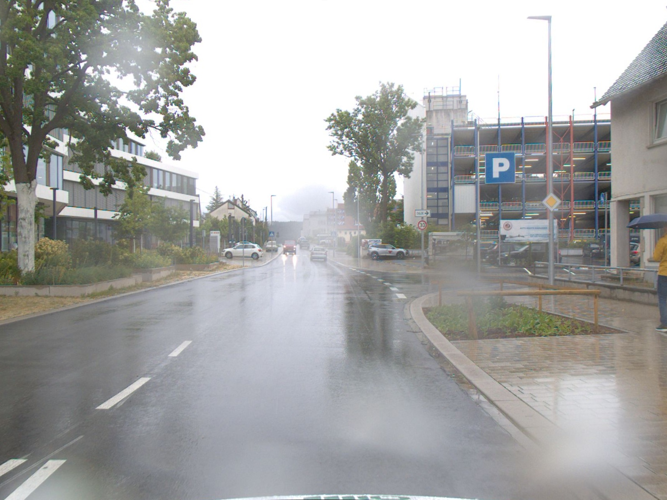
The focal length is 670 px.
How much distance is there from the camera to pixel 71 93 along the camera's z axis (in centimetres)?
2086

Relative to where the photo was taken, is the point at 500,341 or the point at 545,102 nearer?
the point at 500,341

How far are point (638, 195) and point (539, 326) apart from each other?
553 inches

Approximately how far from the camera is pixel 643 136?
23.1 m

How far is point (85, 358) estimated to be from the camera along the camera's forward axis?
358 inches

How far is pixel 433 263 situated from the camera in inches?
1663

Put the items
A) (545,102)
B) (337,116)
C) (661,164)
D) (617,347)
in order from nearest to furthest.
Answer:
(617,347), (545,102), (661,164), (337,116)

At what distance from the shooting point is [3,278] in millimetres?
21006

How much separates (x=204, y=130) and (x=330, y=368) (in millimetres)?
17377

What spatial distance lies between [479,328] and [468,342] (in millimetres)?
857

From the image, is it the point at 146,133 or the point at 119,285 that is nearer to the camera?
the point at 119,285

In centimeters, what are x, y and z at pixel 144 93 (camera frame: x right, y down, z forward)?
(-640, -504, 2265)

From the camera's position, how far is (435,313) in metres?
14.5

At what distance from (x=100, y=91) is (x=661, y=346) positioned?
20.2 m

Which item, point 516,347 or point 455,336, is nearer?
point 516,347

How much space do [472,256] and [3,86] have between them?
99.3 feet

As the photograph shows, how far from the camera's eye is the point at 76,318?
1881 cm

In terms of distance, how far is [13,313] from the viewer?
14345mm

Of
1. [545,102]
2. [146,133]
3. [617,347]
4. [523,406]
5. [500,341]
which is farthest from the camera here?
[146,133]

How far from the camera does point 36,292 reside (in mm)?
18501

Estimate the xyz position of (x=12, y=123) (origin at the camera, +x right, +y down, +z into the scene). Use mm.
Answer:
(-10389, -3906, 21590)

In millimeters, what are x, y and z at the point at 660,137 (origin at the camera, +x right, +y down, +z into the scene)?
(10876, -3573, 22580)

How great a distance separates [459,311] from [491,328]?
8.81ft
